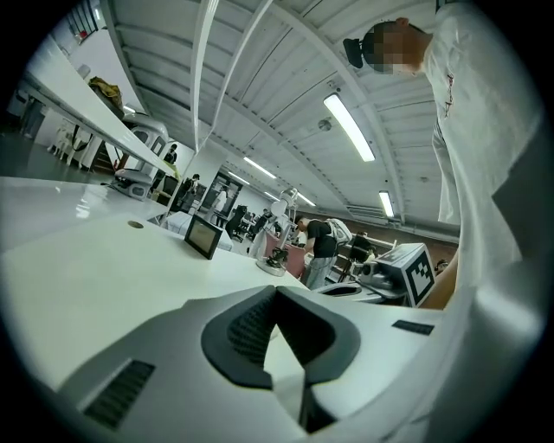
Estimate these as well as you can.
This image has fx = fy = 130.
Straight-line distance, the spot at (184, 268) to the spot at (241, 175)?
a. 2.63 m
b. 4.28 m
c. 1.61 m
=> b.
How much distance separates the camera from the spot at (184, 268)?
a. 0.51 m
b. 0.29 m
=> b.
whether the spot at (233, 202) is farther from the viewer than the spot at (168, 295)
a. Yes
b. No
=> a.
Is the spot at (241, 175) more in the foreground than the spot at (356, 287)?
a. No
b. Yes
=> a.
Depth of the spot at (286, 124) from the viewer?
a. 1.31 m
b. 2.23 m
c. 0.78 m
=> b.
How far does the spot at (248, 154) lie from the point of view of this shot?
a. 3.99 m
b. 7.92 m
c. 5.62 m
d. 2.84 m
=> a.
